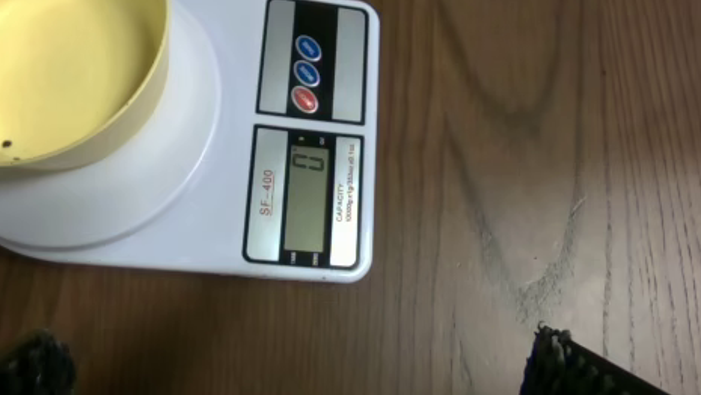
**Question:** depth from camera for the scale at column 299, row 177
[meters] Return JSON.
**Answer:** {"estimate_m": 0.240}

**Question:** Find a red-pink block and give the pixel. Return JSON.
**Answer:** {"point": null}

**Question:** Taking depth into account, what's the distance between point column 220, row 9 and the bowl at column 14, row 41, in meters? Return JSON.
**Answer:** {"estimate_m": 0.101}

